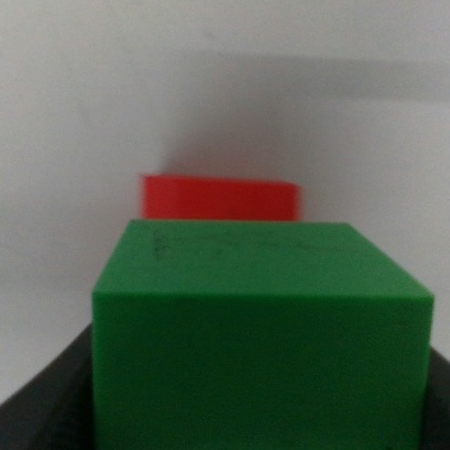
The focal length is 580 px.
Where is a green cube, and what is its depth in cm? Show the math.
Location: (263, 342)
Opposite edges: (92, 334), (430, 334)
Span in pixels = 430 - 92 = 338 px
Real span ~ 5.3 cm
Distance = focal length * real span / span in pixels = 580 * 5.3 / 338 = 9.1 cm
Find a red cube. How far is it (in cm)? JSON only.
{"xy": [219, 199], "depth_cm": 20.7}
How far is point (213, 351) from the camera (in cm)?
8.9
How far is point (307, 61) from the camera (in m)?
0.223
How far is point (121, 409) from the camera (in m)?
0.090
